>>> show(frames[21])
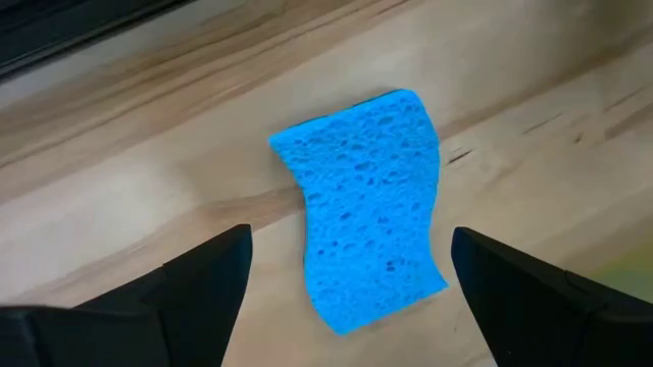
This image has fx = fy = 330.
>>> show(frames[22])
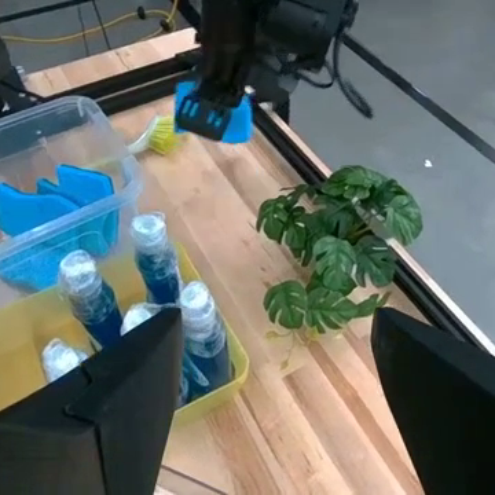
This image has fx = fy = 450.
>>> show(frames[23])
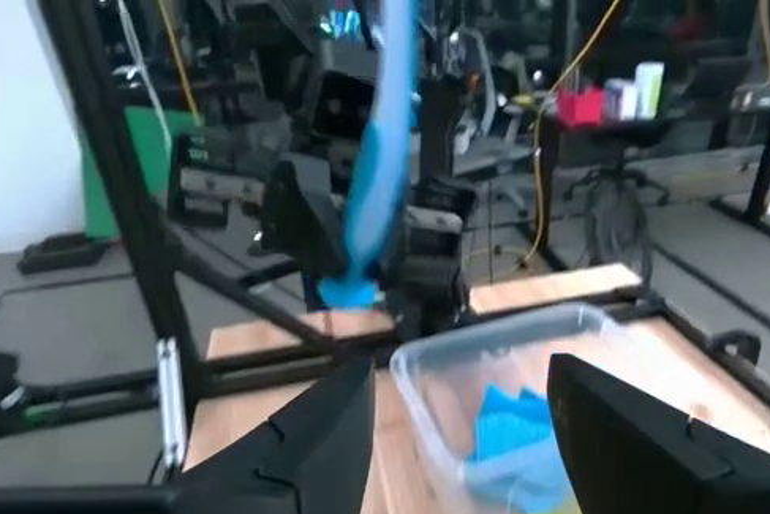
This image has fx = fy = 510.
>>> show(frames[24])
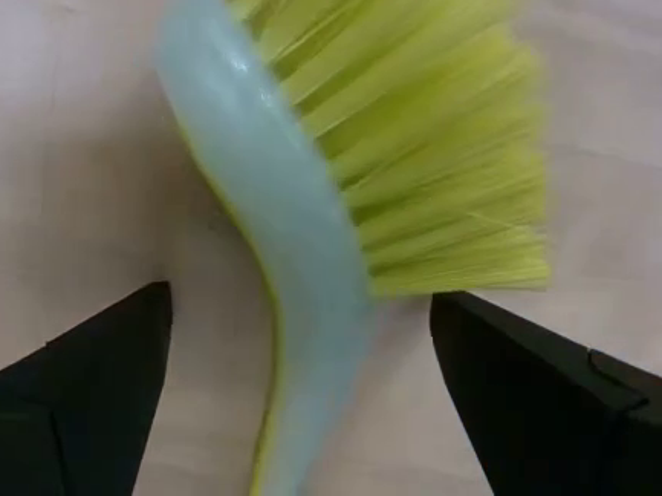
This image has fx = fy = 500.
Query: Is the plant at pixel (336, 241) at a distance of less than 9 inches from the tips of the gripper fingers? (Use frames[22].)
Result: No
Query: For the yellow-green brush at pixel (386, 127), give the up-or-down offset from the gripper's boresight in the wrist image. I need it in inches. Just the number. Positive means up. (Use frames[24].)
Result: 1.7
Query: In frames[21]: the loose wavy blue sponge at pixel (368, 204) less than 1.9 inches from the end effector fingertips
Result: Yes
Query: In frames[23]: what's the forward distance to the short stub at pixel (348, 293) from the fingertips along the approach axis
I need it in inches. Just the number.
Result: 5.8
